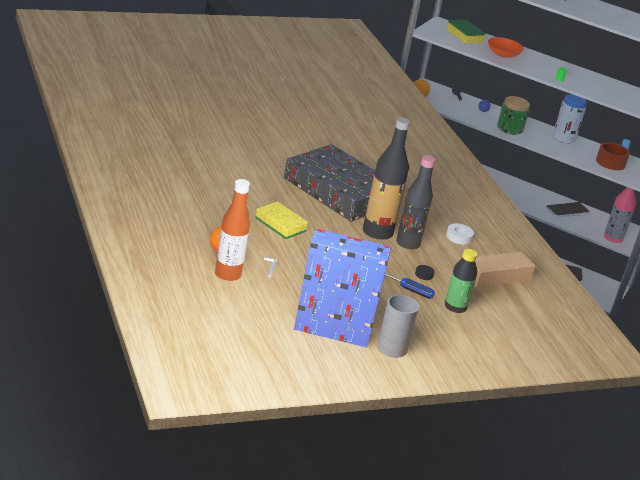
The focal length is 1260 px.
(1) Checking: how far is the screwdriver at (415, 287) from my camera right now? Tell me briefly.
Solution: Approximately 2.83 metres.
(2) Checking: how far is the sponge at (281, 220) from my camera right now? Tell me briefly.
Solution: Approximately 2.96 metres.
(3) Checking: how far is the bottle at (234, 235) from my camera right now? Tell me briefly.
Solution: Approximately 2.70 metres.
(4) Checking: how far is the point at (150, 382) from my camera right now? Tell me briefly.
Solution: Approximately 2.42 metres.
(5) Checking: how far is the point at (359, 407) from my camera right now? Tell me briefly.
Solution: Approximately 2.49 metres.
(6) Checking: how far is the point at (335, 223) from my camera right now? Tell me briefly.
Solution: Approximately 3.04 metres.
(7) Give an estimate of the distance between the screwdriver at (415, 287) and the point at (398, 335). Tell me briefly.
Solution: Around 0.26 metres.
